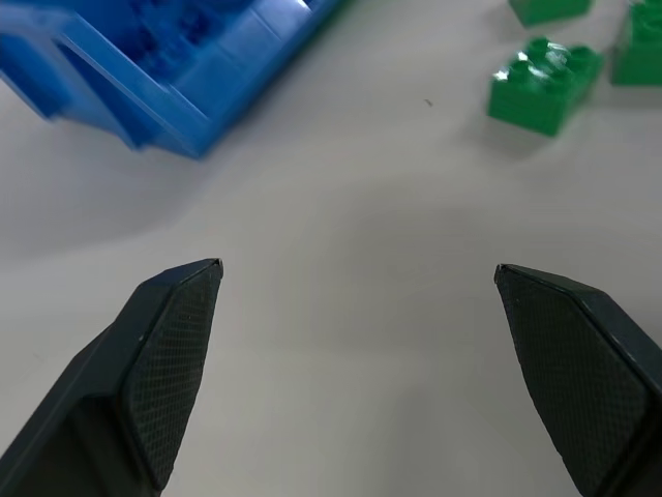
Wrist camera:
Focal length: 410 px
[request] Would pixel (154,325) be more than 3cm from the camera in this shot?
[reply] Yep
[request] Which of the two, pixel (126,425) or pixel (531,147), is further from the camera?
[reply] Pixel (531,147)
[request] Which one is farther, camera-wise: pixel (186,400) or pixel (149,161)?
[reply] Pixel (149,161)
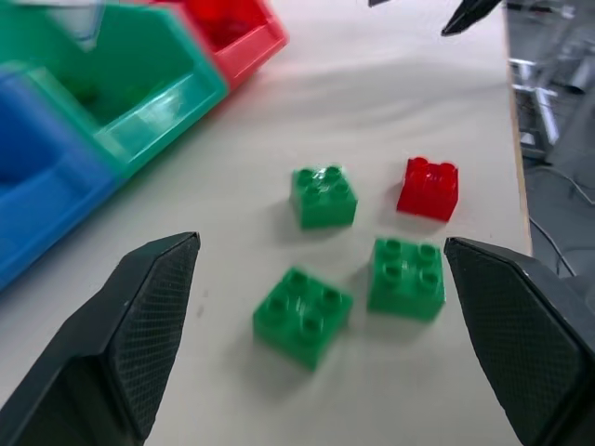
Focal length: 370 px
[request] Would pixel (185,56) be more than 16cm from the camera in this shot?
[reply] Yep
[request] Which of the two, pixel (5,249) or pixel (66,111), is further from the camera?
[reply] Pixel (66,111)
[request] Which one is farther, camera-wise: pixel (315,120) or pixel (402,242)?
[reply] Pixel (315,120)
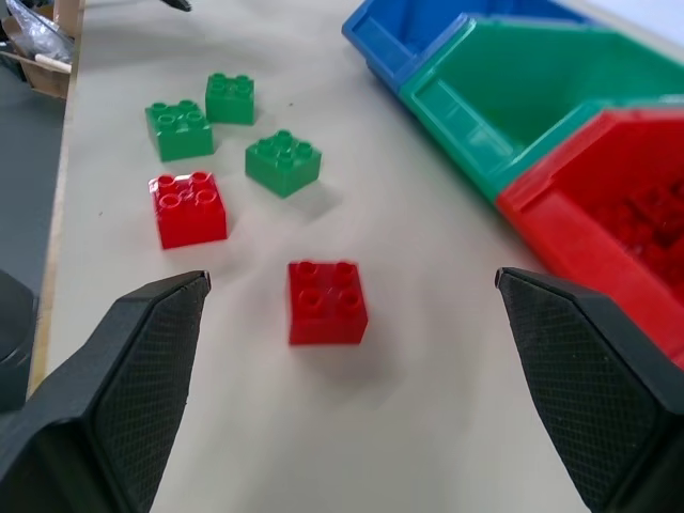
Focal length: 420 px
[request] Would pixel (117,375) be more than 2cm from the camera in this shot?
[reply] Yep
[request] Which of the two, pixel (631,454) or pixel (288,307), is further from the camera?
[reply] Pixel (288,307)
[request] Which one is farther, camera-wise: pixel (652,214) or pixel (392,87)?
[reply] Pixel (392,87)
